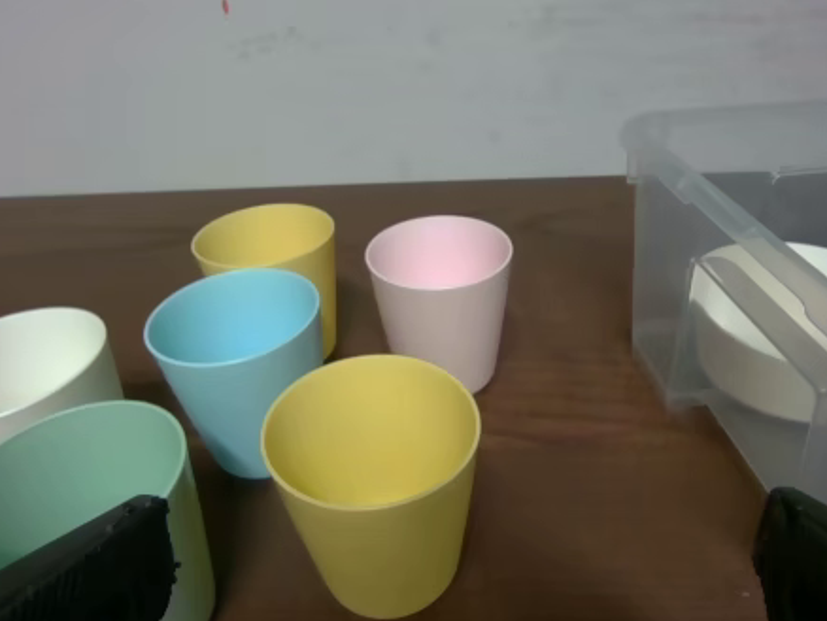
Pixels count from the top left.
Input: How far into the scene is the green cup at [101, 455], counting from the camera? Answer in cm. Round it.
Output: 23 cm.
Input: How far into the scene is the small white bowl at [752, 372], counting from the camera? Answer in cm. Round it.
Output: 26 cm.
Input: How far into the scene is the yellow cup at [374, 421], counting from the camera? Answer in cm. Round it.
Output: 25 cm.
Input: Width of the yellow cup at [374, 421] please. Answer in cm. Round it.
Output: 7 cm.
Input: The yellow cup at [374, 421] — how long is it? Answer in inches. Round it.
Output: 4 in.
